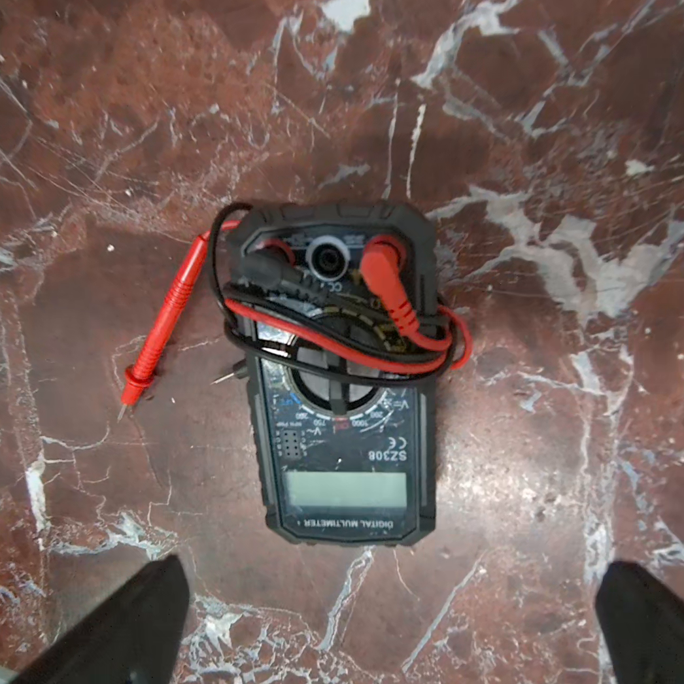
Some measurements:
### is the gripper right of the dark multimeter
Yes.

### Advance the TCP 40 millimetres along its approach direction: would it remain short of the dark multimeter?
Yes.

